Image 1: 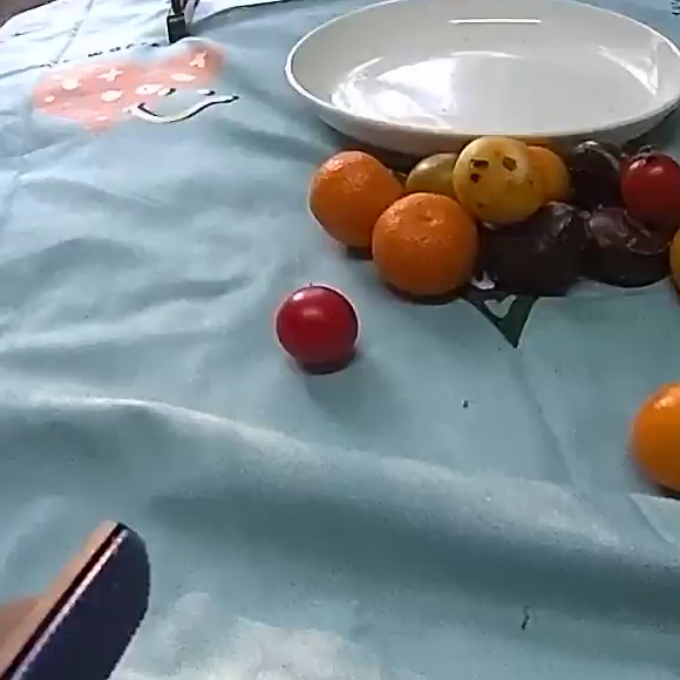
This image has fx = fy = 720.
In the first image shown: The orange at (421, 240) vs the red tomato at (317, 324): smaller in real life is the red tomato.
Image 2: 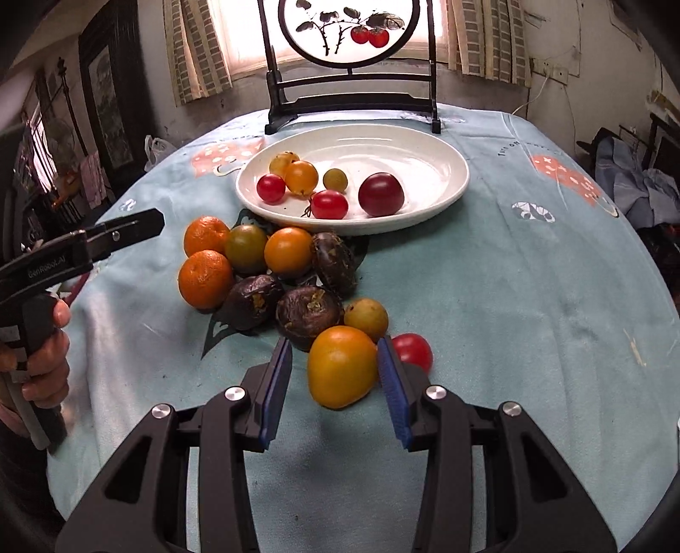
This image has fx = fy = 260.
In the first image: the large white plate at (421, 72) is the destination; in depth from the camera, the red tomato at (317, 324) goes farther
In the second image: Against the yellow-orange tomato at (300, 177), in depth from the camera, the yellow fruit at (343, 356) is closer.
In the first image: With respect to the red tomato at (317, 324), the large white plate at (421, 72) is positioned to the right in the frame.
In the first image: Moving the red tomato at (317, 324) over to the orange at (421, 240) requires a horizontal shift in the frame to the right.
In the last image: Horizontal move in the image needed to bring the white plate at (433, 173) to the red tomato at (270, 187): left.
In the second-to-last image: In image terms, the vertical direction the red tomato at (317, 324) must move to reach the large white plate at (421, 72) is up.
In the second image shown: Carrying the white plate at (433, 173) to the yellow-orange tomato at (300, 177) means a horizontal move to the left in the frame.
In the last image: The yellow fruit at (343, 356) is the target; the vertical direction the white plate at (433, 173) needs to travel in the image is down.
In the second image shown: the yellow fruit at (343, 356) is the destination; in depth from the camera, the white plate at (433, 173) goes closer
